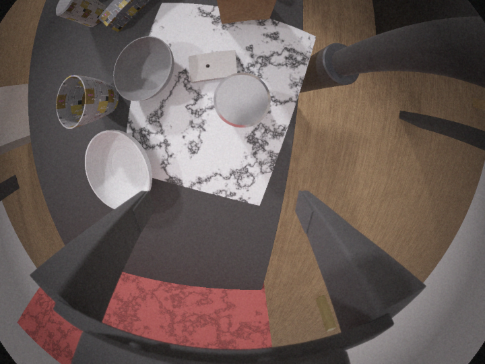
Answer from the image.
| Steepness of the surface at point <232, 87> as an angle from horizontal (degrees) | 0 |
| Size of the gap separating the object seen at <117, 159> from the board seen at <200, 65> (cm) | 14.8 |
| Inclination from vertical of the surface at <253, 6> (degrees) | 0 |
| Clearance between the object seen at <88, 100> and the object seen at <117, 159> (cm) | 2.7 |
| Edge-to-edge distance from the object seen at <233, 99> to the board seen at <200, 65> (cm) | 1.2 |
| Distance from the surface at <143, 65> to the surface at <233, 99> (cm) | 22.8 |
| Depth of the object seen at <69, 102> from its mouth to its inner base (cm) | 11.4 |
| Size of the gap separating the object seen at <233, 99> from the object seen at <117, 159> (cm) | 16.2 |
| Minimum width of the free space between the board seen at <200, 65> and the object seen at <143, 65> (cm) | 2.7 |
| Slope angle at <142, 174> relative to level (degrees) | 23 |
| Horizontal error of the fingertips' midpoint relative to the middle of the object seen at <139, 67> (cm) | 21.7 |
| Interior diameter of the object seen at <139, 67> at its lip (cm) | 11.8 |
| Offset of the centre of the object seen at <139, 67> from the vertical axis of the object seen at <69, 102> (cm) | 12.5 |
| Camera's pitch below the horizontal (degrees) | 67 |
